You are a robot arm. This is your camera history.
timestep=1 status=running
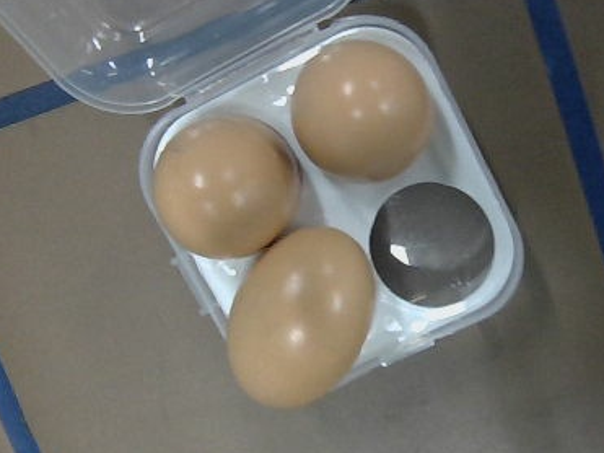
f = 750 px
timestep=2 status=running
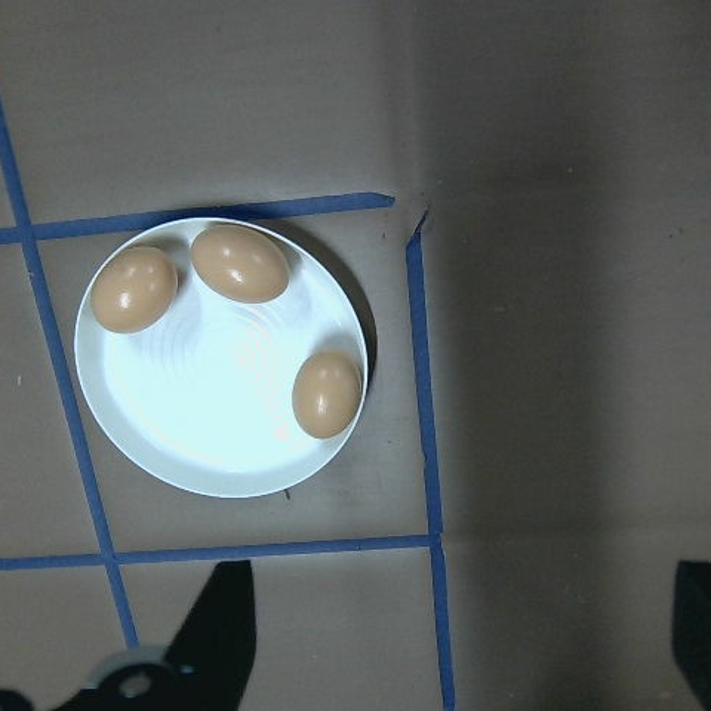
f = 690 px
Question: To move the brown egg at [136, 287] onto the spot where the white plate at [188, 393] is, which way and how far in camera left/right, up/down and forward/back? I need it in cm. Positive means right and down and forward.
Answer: +1, +6, +5

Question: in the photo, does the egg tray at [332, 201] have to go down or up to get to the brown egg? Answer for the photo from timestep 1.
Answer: down

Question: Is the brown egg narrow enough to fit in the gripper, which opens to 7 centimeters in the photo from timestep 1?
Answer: yes

